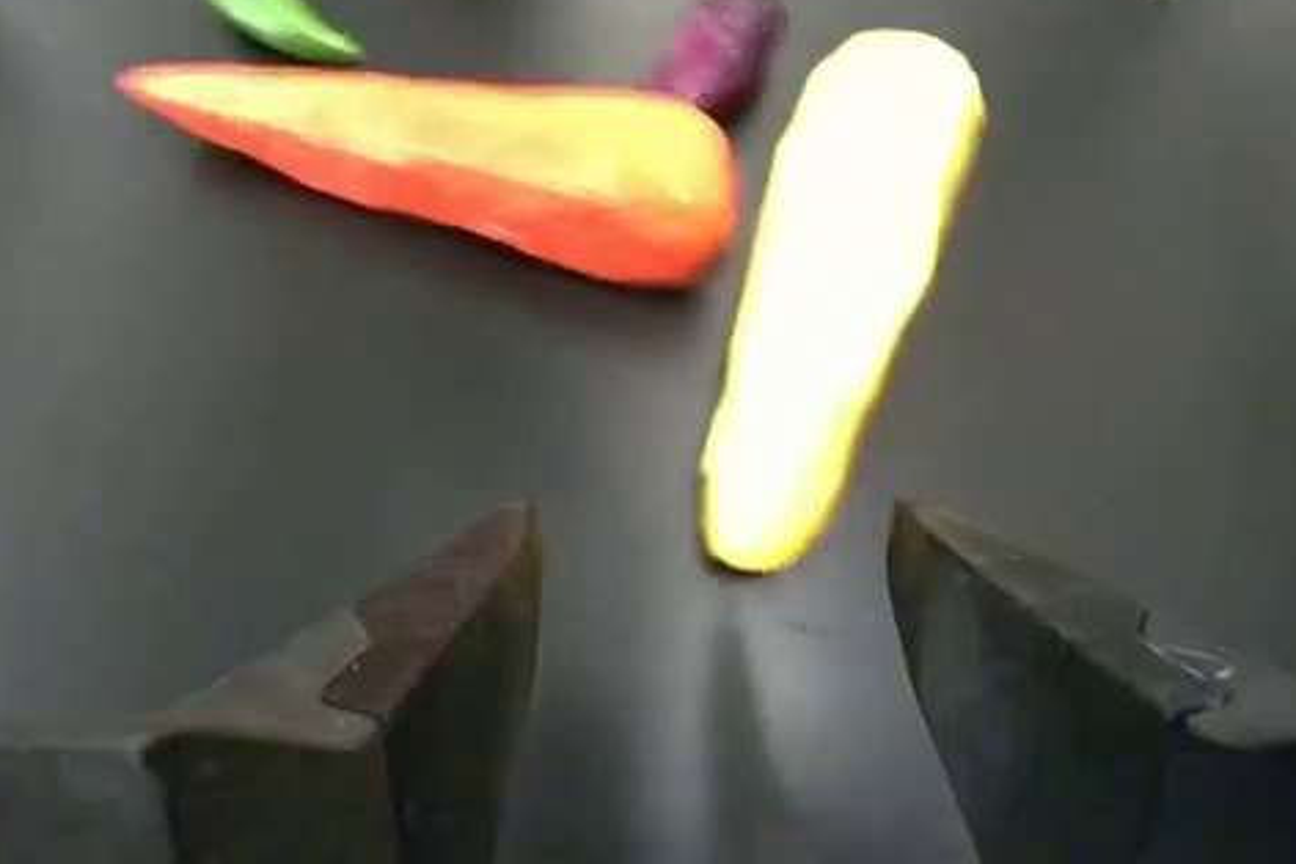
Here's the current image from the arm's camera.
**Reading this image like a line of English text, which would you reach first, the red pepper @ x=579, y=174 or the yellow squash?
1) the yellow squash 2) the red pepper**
2

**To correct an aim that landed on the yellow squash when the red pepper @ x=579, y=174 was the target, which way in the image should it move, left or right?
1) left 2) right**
1

